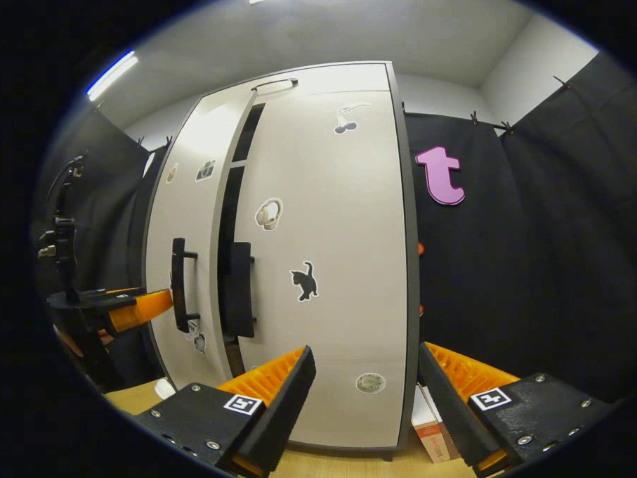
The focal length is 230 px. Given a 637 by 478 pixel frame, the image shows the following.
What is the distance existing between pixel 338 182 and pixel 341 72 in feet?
1.282

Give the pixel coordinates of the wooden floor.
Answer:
[347,471]

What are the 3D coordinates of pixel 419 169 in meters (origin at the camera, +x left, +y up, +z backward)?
(-0.413, 0.339, -0.834)

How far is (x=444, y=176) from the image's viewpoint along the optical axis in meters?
0.793

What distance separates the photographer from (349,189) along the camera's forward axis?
1.126ft

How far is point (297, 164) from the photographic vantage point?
374mm

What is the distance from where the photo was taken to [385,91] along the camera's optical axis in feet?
1.240

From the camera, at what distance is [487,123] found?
815mm

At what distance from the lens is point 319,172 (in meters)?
0.360

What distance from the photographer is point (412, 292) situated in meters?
0.295

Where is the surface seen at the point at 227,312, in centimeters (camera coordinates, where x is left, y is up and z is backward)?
(14.3, -12.3, -30.8)

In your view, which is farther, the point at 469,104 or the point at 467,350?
the point at 469,104

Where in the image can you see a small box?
(431, 425)

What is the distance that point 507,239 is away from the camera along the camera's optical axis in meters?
0.686

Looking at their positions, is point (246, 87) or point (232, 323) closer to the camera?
point (232, 323)

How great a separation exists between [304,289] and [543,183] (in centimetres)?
103.0

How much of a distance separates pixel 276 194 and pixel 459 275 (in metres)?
0.736

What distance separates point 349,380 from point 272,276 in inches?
8.81

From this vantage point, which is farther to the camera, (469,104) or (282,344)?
(469,104)
